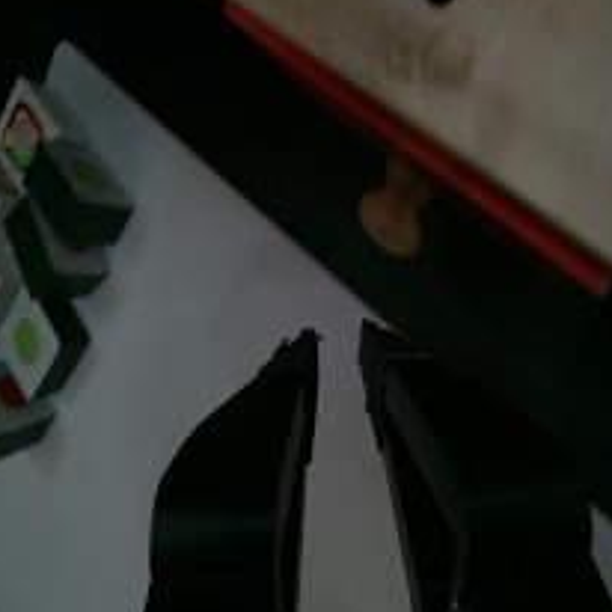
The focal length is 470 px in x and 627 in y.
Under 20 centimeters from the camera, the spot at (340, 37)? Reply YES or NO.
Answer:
YES
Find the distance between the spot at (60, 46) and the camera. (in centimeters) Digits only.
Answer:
29.3
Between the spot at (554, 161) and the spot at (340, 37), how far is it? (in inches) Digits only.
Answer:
2.3
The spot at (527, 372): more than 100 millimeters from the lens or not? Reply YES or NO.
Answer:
YES
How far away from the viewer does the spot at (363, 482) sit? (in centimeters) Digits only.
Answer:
23.1
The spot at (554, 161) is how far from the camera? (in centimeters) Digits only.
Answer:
10.3
